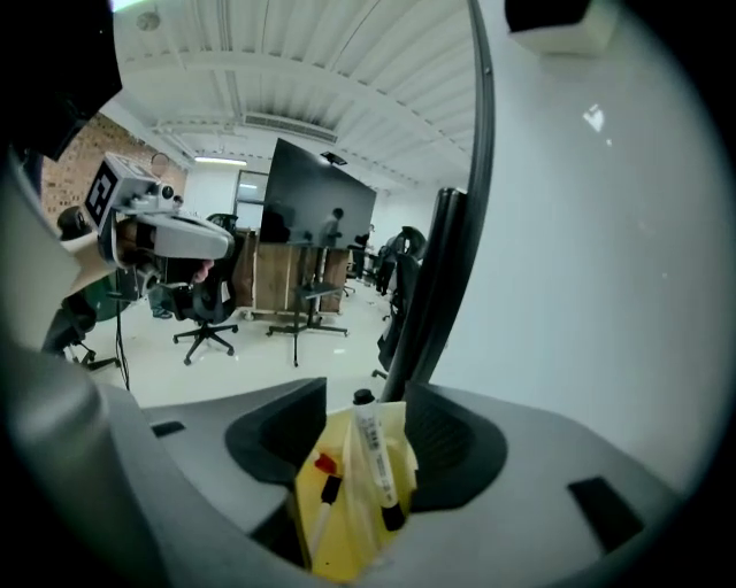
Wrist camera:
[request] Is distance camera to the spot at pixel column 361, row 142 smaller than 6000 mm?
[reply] yes
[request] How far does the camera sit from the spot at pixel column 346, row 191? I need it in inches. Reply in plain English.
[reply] From the viewpoint of this photo, the spot at pixel column 346, row 191 is 58.7 in away.
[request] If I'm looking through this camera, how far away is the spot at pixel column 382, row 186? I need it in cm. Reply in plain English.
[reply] The spot at pixel column 382, row 186 sits 425.6 cm from the camera.
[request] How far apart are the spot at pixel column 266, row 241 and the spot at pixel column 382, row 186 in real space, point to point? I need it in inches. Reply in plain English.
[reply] The distance of the spot at pixel column 266, row 241 from the spot at pixel column 382, row 186 is about 165.7 in.
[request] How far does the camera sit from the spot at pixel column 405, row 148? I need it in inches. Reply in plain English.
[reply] Looking through the camera, the spot at pixel column 405, row 148 is about 101.2 in away.
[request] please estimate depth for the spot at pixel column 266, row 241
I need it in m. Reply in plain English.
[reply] The distance from the camera to the spot at pixel column 266, row 241 is 1.057 m.
